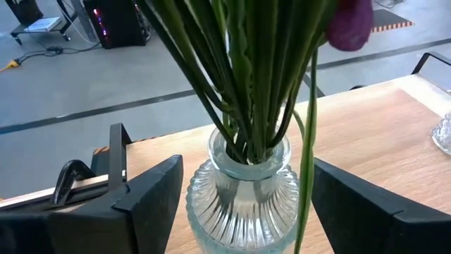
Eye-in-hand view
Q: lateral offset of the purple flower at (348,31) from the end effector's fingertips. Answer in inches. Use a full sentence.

In the left-right direction, the purple flower at (348,31) is displaced from the claw by 0.6 in to the right.

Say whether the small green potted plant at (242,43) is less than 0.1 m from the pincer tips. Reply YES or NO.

YES

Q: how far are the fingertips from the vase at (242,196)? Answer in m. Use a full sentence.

Measured at the fingertips, my distance to the vase at (242,196) is 0.014 m.

